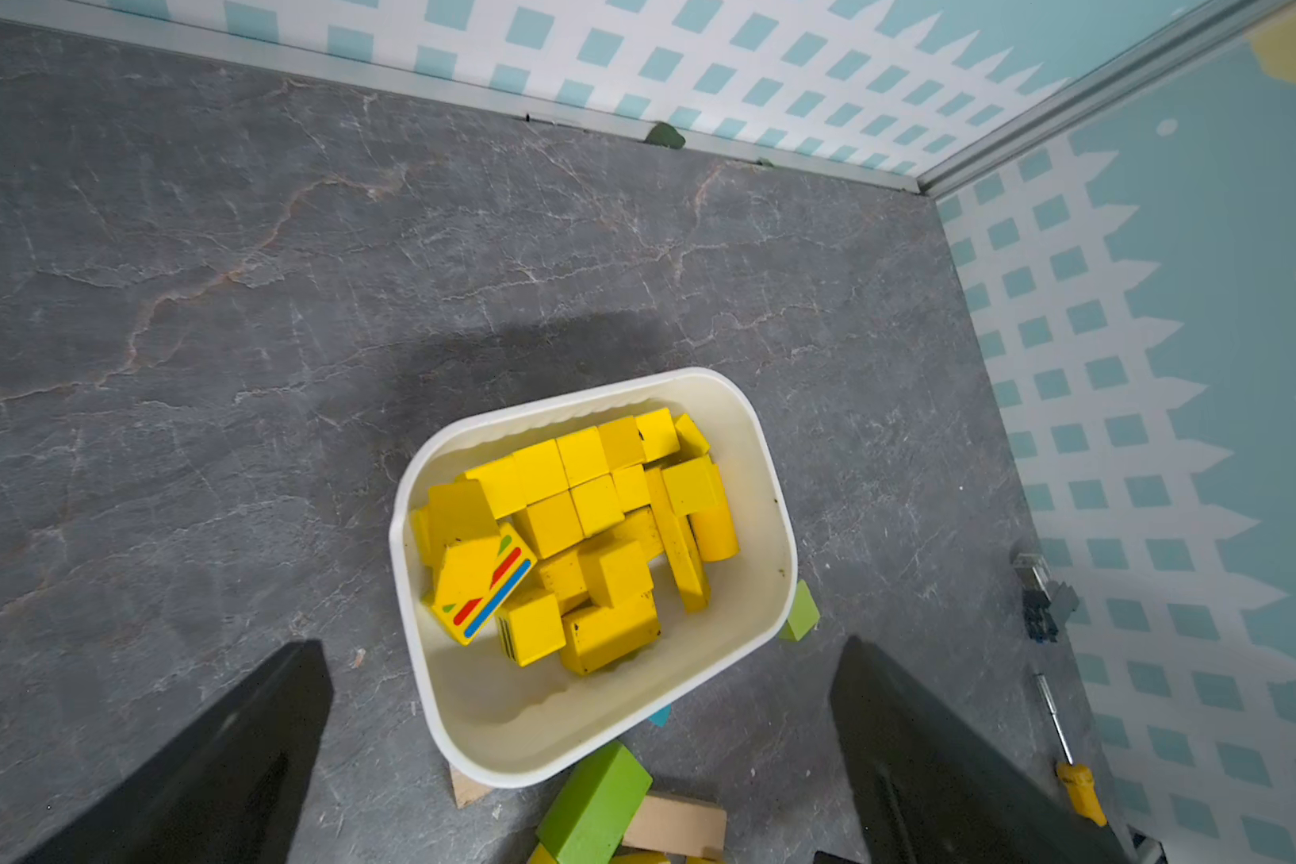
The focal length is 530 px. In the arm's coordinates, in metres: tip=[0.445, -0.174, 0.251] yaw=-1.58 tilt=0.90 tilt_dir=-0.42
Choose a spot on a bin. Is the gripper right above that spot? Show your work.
Bin: at (548, 769)
Where the gripper would land: (404, 613)
Offset right in the image ≈ 0.071 m
Offset up in the image ≈ -0.065 m
Image right, in the arm's axes = (cos(yaw), sin(yaw)) = (cos(-1.58), sin(-1.58)) = (-0.009, -1.000)
Image up, in the arm's axes = (-sin(yaw), cos(yaw)) = (1.000, -0.009)
Move = offset right * image right + offset up * image up = 0.071 * (-0.009, -1.000) + (-0.065) * (1.000, -0.009) = (-0.066, -0.070) m
New position = tip + move = (0.445, -0.174) + (-0.066, -0.070) = (0.379, -0.244) m
Length of the move = sqrt((-0.066)^2 + (-0.070)^2) = 0.096 m
Lined up (within 0.02 m)? 0.096 >= 0.02, so no
